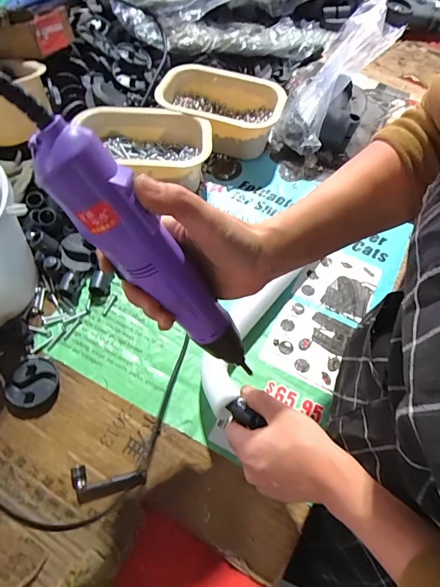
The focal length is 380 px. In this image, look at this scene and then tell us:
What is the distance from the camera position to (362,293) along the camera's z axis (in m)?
0.53

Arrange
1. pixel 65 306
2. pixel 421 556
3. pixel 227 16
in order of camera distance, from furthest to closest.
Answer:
pixel 227 16, pixel 65 306, pixel 421 556

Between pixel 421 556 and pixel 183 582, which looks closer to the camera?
pixel 421 556

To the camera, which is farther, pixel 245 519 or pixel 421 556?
pixel 245 519

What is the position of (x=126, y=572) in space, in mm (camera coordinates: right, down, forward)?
(-90, 268, 364)

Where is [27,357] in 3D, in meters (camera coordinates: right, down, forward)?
(-0.232, 0.076, 0.454)

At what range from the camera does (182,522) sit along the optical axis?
1.272ft

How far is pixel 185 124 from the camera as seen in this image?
1.966 feet

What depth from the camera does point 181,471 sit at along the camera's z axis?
1.342 feet

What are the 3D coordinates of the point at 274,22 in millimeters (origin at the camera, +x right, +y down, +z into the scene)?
(118, -587, 818)

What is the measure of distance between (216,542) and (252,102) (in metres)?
0.65

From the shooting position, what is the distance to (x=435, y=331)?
18.8 centimetres

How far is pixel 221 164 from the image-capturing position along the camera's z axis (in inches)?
25.44

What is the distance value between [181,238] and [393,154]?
6.98 inches

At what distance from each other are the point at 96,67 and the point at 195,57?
0.586ft

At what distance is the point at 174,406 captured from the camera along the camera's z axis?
442 millimetres

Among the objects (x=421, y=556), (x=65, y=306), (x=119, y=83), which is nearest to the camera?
(x=421, y=556)

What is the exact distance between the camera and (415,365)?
0.19 metres

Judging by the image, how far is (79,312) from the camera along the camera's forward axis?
1.609ft

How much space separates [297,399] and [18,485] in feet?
1.04

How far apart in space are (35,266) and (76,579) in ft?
1.19

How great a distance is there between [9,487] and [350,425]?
351 millimetres

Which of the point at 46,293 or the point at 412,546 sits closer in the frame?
the point at 412,546
